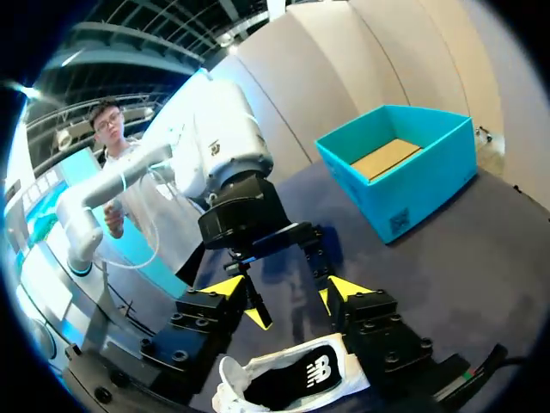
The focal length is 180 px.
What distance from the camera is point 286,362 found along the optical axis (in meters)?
0.167

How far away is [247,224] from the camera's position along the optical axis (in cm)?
15.0

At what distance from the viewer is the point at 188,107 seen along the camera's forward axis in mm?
1269

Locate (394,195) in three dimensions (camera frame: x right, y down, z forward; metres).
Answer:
(0.165, -0.025, 0.245)

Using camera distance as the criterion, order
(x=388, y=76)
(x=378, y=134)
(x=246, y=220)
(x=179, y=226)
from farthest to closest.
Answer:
(x=388, y=76) → (x=179, y=226) → (x=378, y=134) → (x=246, y=220)

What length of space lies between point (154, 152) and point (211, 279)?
0.491m

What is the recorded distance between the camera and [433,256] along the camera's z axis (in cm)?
22.2

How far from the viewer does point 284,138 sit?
1.735 metres

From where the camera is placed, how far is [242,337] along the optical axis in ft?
1.030

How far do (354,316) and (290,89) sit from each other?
173.3 cm

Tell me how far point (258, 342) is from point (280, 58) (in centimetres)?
181.6

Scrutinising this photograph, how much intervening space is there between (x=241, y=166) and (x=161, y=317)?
2651 mm

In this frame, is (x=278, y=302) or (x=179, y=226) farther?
(x=179, y=226)

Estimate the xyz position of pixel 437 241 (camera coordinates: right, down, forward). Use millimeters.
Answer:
(264, 52, 233)

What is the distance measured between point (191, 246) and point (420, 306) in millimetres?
901

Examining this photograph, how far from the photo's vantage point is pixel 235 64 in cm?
127.9

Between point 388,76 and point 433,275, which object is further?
point 388,76

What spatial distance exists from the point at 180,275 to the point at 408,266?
3.132 ft

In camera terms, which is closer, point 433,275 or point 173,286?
point 433,275

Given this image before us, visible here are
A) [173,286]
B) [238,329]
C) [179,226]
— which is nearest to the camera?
[238,329]

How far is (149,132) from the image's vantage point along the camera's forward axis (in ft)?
4.442

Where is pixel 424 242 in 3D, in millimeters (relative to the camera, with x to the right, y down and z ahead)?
(246, 54, 252)

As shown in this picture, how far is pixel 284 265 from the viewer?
0.429 metres
